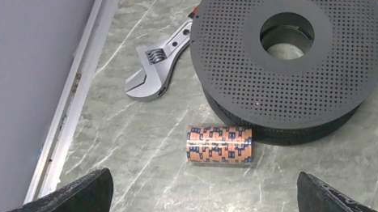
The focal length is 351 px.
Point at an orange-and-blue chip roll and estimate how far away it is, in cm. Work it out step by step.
Pixel: (220, 145)
Edges: (186, 145), (253, 145)
Size in pixels = 253 - 186 = 67 px
Actual size ≈ 6.8 cm
Distance from the camera = focal length * actual size / size in pixels = 351 * 6.8 / 67 = 35.6 cm
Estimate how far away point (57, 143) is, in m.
0.446
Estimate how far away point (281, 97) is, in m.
0.337
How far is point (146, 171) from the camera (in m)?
0.400
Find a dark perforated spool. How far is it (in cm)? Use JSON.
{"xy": [290, 43], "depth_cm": 41.5}
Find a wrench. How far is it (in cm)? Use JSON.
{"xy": [158, 55], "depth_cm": 42.4}
